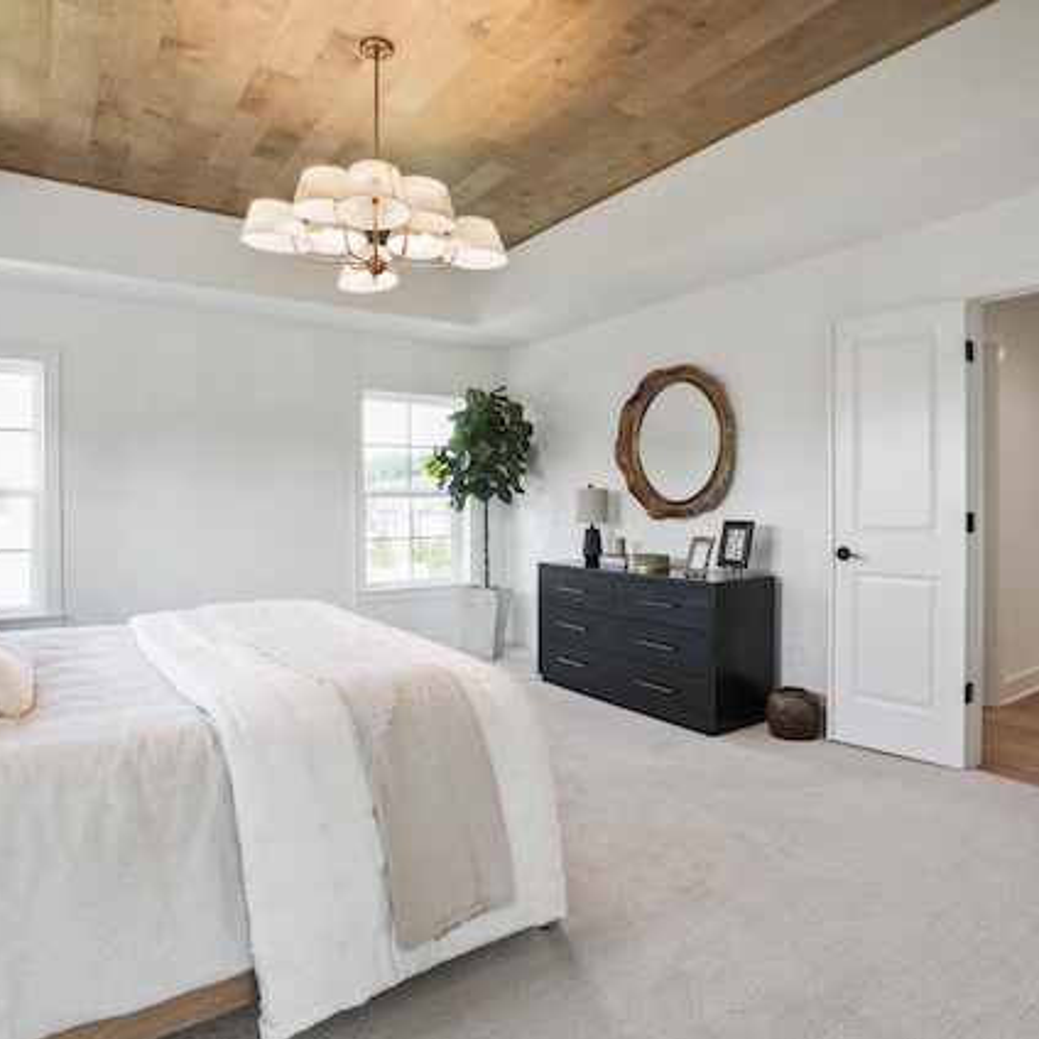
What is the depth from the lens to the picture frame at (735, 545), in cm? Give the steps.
Edge pixels: (739, 520), (731, 569)
Real size parallel to the image plane ~ 27.5 cm
Size in pixels = sqrt((739 - 731)**2 + (569 - 520)**2) = 50 px
Focal length ~ 770 px
Depth = focal length * real size / size in pixels = 770 * 27.5 / 50 = 423.5 cm
